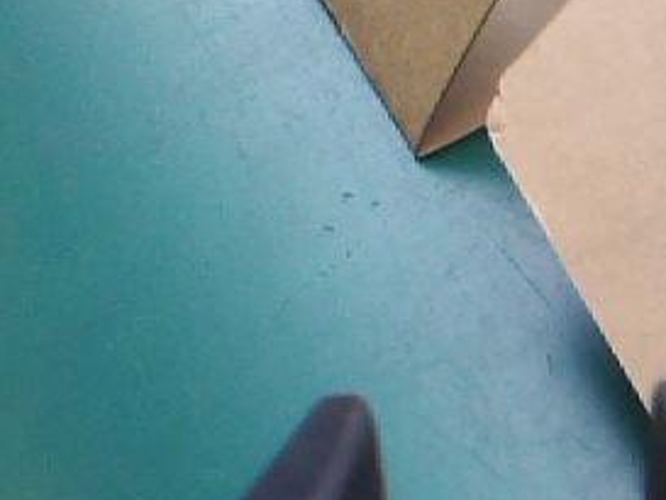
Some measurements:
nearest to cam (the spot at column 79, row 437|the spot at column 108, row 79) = the spot at column 79, row 437
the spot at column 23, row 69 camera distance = 48 cm
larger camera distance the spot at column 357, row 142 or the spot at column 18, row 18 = the spot at column 18, row 18
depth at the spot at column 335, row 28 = 44 cm
